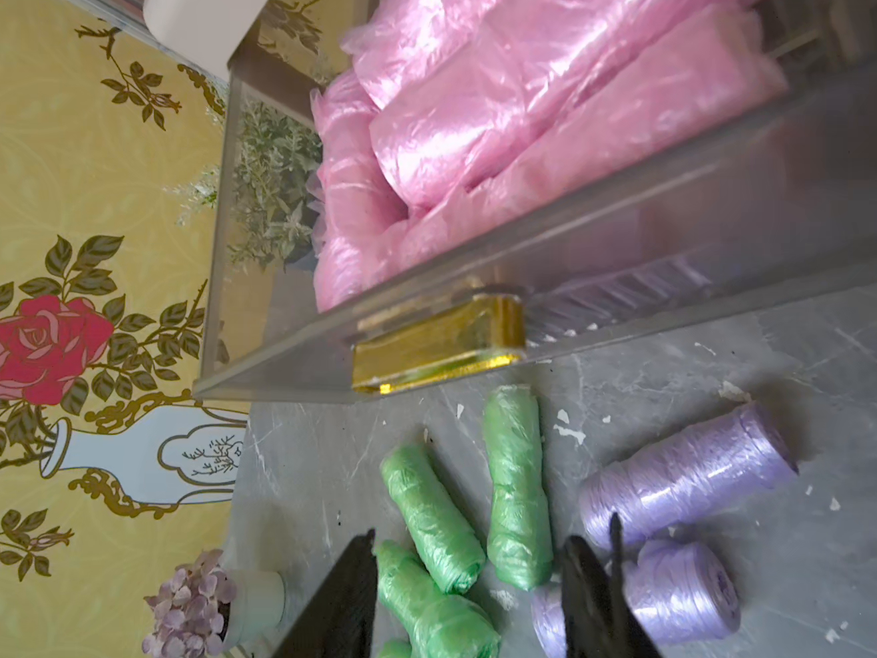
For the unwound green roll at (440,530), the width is 3.6 centimeters.
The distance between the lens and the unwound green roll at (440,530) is 30.4 centimeters.
